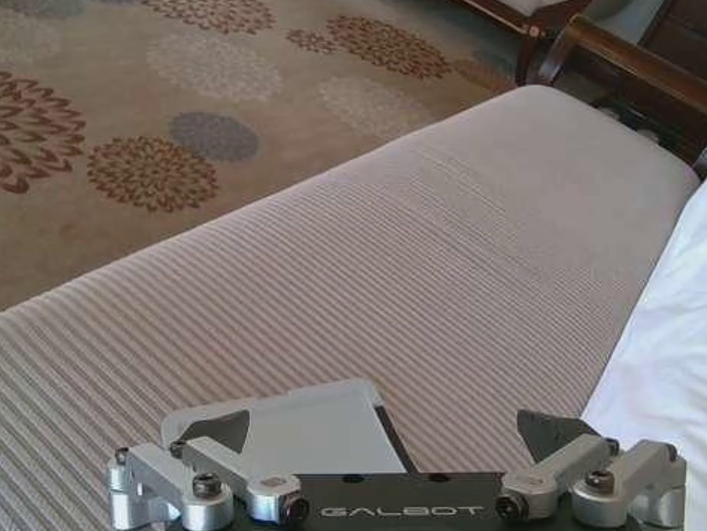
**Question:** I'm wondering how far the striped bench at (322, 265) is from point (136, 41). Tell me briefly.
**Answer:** The segment joining point (136, 41) and the striped bench at (322, 265) has a length of 1.60 m.

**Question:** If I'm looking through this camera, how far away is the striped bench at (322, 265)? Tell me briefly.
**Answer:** The distance from the camera to the striped bench at (322, 265) is 0.67 m.

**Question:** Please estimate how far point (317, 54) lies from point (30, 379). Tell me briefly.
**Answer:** Point (317, 54) and point (30, 379) are 2.08 m apart.

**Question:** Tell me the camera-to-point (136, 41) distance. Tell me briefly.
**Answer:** Point (136, 41) sits 1.93 m from the camera.

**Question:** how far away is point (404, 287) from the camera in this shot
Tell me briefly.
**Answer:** The estimated depth of point (404, 287) from the camera is 0.68 m.

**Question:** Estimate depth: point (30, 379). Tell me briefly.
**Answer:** The distance between the lens and point (30, 379) is 0.46 m.

